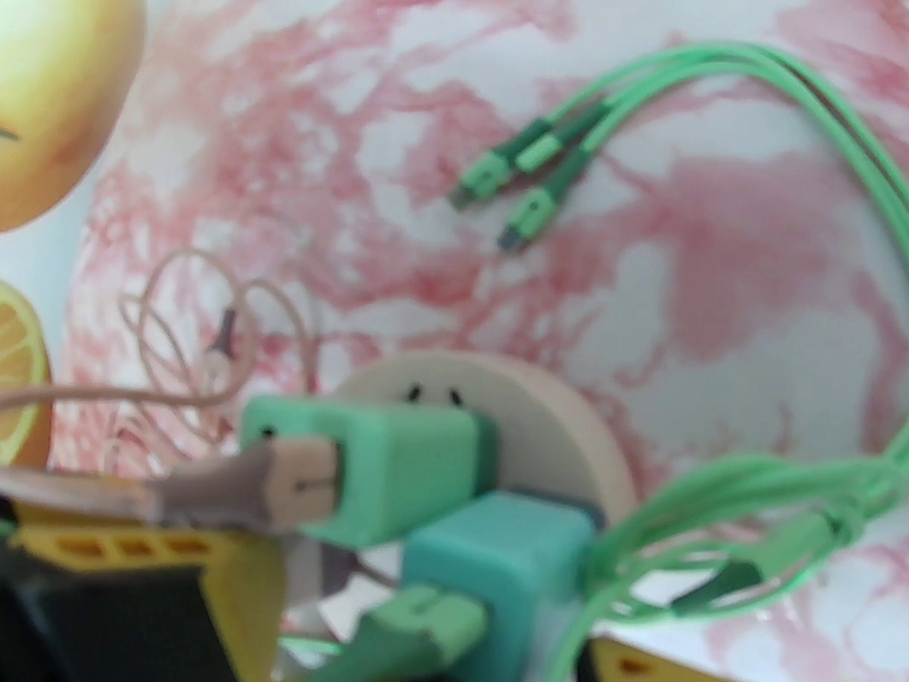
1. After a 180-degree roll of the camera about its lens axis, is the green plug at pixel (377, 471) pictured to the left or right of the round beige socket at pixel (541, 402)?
right
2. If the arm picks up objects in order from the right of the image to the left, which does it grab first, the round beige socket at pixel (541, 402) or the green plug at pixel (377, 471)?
the round beige socket
